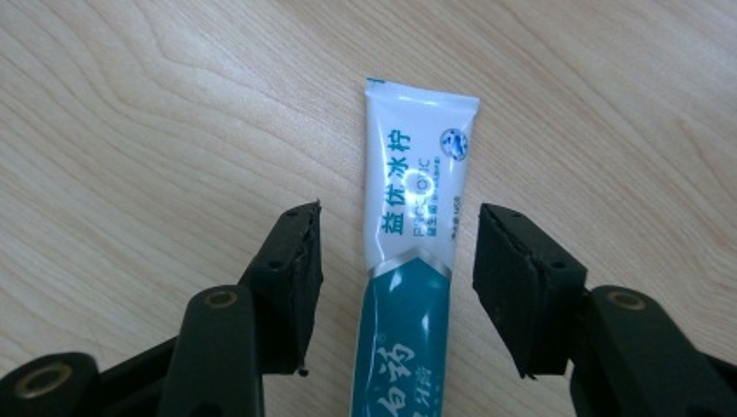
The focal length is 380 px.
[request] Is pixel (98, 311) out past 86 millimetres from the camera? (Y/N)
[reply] Y
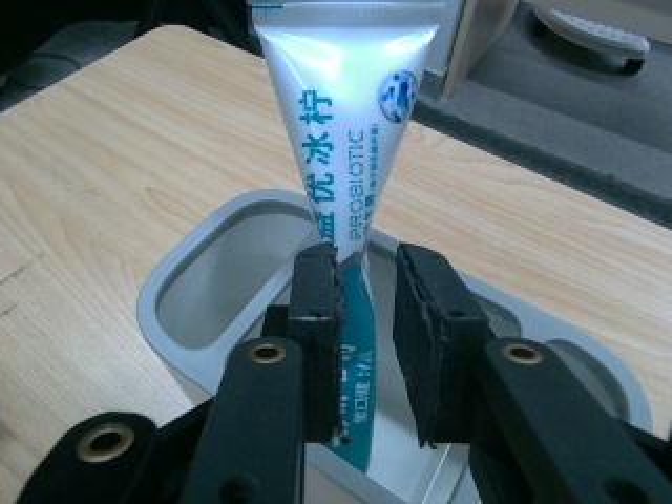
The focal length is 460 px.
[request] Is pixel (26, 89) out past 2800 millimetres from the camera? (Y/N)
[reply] N
